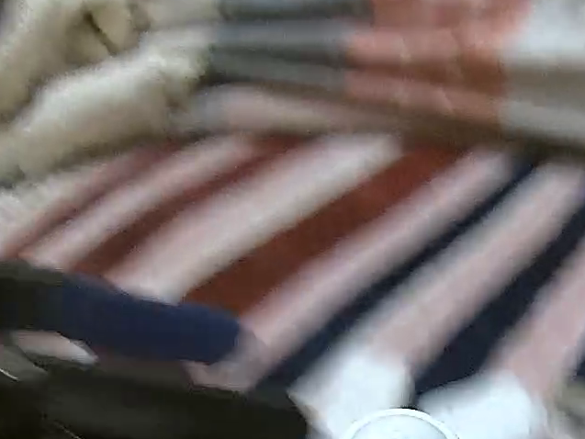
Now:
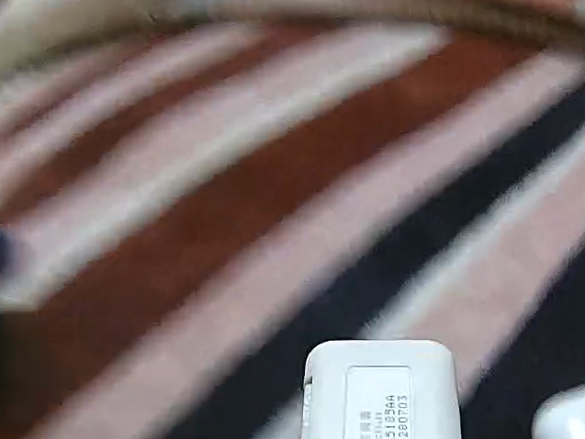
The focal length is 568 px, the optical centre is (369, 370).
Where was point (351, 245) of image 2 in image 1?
[310, 319]
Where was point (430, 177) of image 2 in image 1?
[370, 268]
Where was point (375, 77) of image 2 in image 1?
[339, 187]
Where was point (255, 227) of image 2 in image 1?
[246, 308]
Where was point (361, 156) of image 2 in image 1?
[323, 254]
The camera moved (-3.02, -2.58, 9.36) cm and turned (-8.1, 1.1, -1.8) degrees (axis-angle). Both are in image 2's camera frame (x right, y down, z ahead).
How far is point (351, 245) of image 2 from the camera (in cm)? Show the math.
Same point in image 1: (310, 319)
Lens distortion: small
Corrected for the turn = (310, 319) rotated by (8.1, -1.1, 1.8) degrees = (300, 234)
Disparity in x = 300 - 351 = -51 px
Pixels from centre = 300 - 369 = -69 px
Depth = (focal length * move right - pixels from centre * move ahead) / disparity = (568 * (-3.02) - (-69) * 9.36) / (-51) = (-1715.36 - (-645.84)) / (-51) = -1069.52 / (-51) = 21.0 cm
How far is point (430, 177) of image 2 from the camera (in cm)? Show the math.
Same point in image 1: (370, 268)
Lens distortion: too large to triangulate
Estimated depth ~ 24.2 cm
